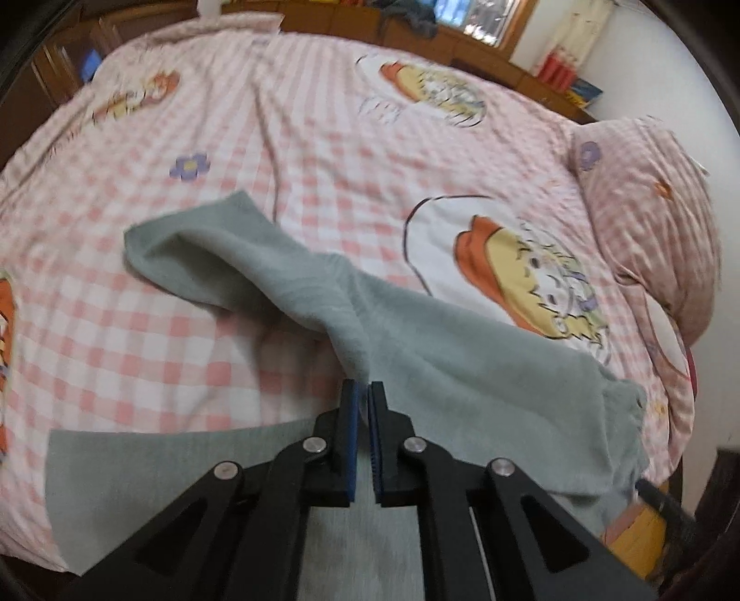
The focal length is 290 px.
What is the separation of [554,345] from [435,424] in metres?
0.143

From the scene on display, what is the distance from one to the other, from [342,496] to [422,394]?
0.429 ft

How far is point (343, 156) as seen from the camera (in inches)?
12.72

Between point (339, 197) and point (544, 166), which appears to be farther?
point (544, 166)

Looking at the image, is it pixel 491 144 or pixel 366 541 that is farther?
pixel 491 144

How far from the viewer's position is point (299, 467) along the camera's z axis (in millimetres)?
67

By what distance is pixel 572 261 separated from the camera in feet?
1.162

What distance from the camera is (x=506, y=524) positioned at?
0.045 meters

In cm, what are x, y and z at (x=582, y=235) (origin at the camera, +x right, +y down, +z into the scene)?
(43.0, -15.5, 40.1)

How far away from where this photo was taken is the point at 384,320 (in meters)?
0.208

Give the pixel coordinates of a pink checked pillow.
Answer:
(648, 222)

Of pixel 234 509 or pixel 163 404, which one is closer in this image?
pixel 234 509

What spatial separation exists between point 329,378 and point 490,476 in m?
0.135

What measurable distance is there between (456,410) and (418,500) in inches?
5.30

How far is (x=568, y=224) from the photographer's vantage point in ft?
1.333

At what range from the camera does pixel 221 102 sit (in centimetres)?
34.0

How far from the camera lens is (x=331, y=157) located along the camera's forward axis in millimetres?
318

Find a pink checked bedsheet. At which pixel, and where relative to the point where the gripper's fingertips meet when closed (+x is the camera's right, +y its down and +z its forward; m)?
(323, 153), offset (-0.045, -0.243, 0.188)

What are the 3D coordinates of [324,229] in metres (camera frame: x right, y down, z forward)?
(-0.033, -0.082, 0.262)
